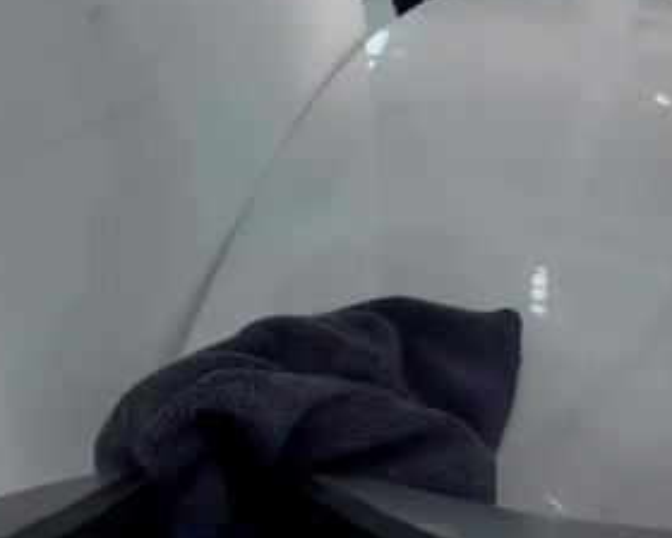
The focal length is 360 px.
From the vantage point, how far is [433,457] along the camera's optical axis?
0.354ft

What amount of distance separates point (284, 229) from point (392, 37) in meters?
0.309

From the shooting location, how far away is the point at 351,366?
4.47 inches

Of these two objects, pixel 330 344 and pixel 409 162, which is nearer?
pixel 330 344

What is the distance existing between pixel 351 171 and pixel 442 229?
2.81 inches

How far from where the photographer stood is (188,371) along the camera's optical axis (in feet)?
0.300

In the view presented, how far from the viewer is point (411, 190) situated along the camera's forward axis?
0.219 metres

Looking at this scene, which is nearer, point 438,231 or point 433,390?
point 433,390

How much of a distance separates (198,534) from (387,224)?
169 millimetres

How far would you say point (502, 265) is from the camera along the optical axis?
0.180 meters

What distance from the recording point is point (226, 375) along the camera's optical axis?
3.57 inches

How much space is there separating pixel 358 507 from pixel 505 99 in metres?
0.296

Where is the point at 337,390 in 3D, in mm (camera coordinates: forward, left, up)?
(101, -1, -34)

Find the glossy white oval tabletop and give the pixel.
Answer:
(630, 162)

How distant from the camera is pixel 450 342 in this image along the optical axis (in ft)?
0.438

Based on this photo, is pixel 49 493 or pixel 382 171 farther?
pixel 382 171

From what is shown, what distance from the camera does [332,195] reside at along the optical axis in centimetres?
22.3

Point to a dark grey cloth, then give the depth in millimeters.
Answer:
[366, 387], 105 millimeters

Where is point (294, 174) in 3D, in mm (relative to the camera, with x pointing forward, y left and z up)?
(239, 26, 63)
